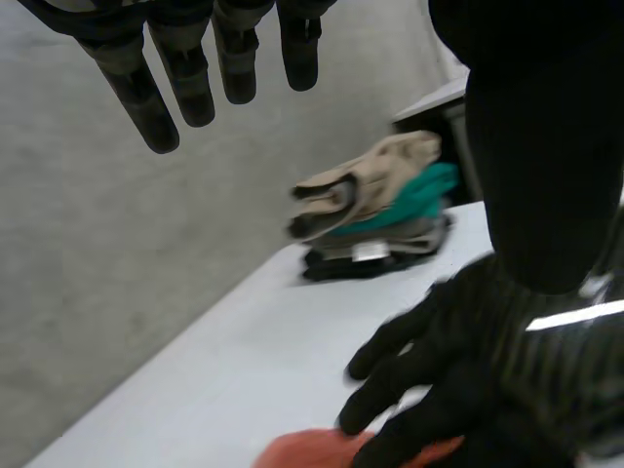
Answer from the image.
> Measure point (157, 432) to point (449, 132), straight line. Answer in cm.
179cm
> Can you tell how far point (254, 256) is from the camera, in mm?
942mm
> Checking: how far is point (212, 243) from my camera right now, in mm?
848mm
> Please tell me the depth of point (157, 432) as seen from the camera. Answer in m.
0.46m
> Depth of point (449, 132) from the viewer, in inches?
73in
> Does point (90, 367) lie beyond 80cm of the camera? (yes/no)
No
